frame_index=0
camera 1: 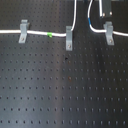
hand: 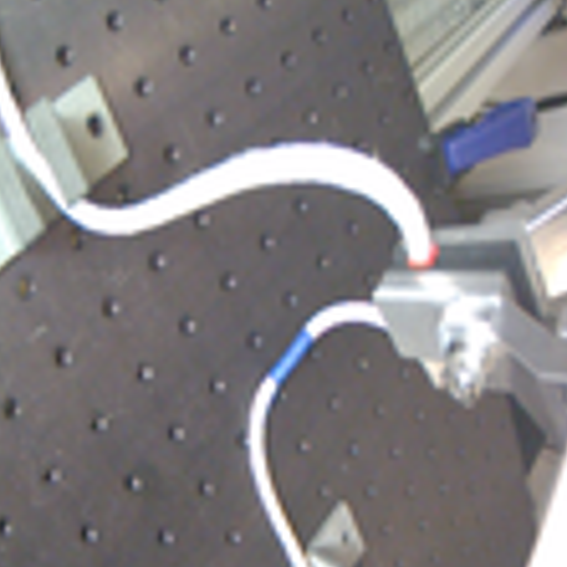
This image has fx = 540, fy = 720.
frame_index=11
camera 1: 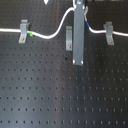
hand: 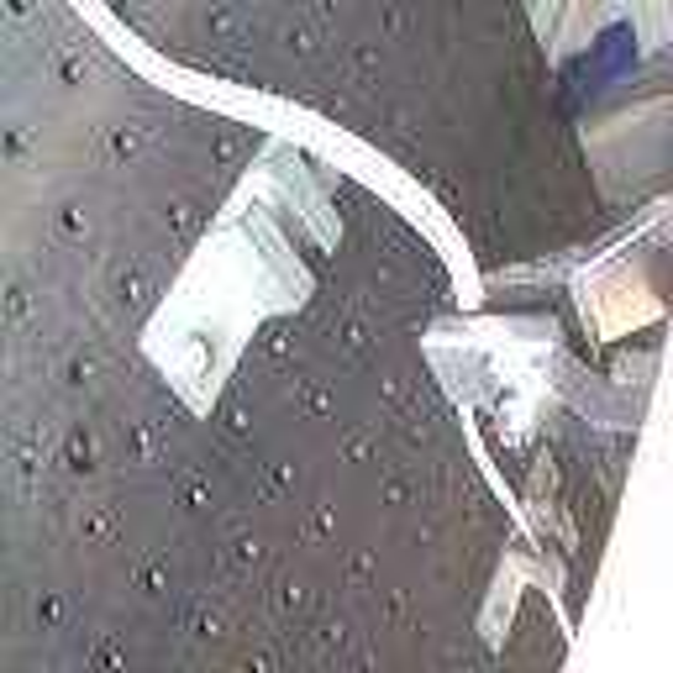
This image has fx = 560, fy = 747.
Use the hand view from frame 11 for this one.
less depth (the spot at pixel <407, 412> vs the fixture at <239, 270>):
the fixture at <239, 270>
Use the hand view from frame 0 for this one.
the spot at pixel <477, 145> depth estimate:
32.0 cm
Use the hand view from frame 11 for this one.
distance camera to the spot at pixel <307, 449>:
21.0 cm
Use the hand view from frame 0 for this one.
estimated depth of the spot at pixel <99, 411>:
21.1 cm
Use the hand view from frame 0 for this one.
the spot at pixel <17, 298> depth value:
19.1 cm
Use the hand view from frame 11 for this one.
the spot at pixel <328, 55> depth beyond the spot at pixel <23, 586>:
7.1 cm
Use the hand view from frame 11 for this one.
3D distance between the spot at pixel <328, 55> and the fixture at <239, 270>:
8.2 cm
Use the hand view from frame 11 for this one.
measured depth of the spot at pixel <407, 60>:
24.5 cm
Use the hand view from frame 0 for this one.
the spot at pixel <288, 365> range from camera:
25.0 cm
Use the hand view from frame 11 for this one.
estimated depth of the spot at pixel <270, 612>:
20.0 cm
